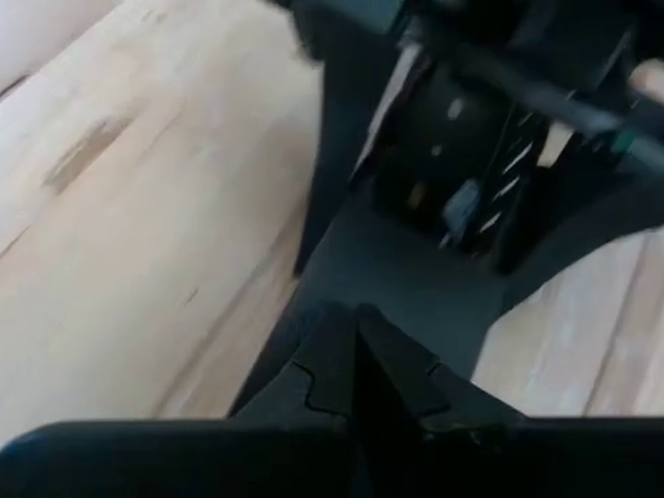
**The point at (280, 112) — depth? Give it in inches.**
7.5 inches

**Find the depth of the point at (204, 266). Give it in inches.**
6.3 inches

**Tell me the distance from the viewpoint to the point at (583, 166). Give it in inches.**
5.2 inches

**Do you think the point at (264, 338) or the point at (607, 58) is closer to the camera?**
the point at (607, 58)

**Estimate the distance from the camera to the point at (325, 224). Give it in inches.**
5.4 inches

